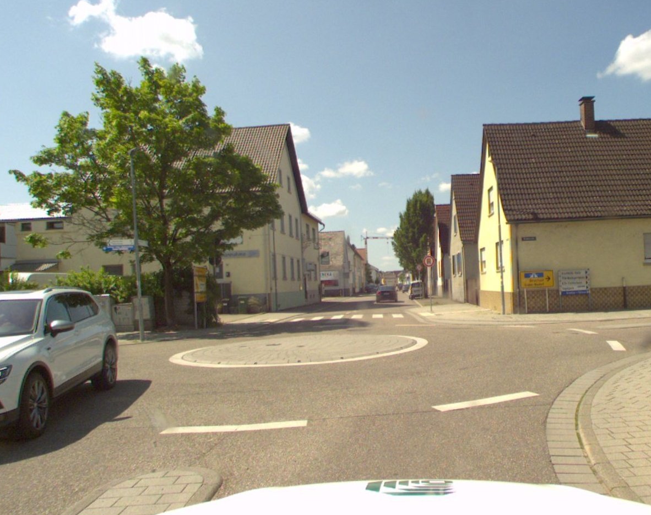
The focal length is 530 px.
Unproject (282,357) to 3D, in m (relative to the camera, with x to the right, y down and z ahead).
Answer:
(-0.78, 2.00, 11.03)

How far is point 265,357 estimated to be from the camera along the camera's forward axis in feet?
36.2

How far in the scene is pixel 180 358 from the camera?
12388mm

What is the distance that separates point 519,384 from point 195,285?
56.6ft

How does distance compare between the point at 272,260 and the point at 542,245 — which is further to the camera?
the point at 272,260

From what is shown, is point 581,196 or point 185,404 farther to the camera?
point 581,196

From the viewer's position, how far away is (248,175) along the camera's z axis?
24384 mm

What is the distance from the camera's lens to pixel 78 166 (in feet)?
75.8

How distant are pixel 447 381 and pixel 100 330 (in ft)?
17.8

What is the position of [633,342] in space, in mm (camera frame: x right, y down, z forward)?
(6682, 1809, 10643)

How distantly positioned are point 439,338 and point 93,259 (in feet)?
101

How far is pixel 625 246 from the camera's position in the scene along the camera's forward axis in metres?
20.6

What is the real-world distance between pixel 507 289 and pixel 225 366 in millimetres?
15202

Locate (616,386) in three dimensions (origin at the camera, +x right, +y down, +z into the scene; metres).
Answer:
(3.84, 1.67, 6.50)

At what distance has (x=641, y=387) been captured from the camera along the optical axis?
6305 millimetres

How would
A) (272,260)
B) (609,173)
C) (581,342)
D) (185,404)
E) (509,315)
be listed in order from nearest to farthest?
(185,404) < (581,342) < (509,315) < (609,173) < (272,260)

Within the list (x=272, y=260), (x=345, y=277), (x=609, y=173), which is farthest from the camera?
(x=345, y=277)

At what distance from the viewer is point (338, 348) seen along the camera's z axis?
38.2ft

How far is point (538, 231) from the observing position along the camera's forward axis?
2114 centimetres

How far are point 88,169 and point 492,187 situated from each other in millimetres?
17730

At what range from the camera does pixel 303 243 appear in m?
47.3

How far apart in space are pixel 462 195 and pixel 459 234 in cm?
294

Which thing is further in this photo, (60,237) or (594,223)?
(60,237)
